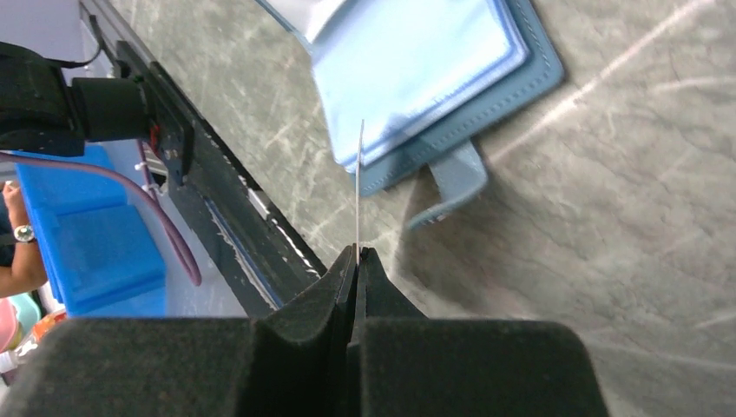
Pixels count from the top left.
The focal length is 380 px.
Query: Which sits further from the lens, the spot at pixel (686,363) or the spot at pixel (397,224)?
Result: spot at pixel (397,224)
Query: how much further is the spot at pixel (165,278) than the spot at pixel (555,195) from the cam
(Unit: cm) Leave out the unit.
Result: 38.7
Query: Looking at this photo, what's the depth of the spot at pixel (527,121), in cm? Leave out the unit.
Result: 13.4
Query: Calculate the distance from the spot at pixel (159,241) to the spot at pixel (115,306). (Unit: cm) Leave out the unit.
Result: 9.7
Query: how far apart the spot at pixel (555,195) and the spot at pixel (165,278)
(Unit: cm) Leave out the unit.
Result: 53.5
Query: What's the range from the camera to the spot at pixel (159,241), in cm? Leave out the unit.
Result: 51.5
Query: how far away is the spot at pixel (397,224) from the spot at pixel (686,363)
(Unit: cm) Leave out the unit.
Result: 12.0
